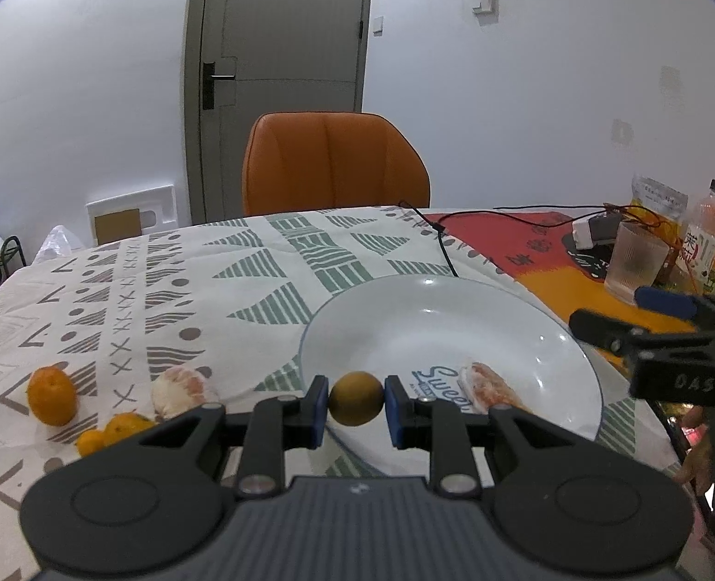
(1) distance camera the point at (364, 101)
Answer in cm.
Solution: Roughly 159.1 centimetres
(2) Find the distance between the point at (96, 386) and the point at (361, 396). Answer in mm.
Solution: Roughly 211 millimetres
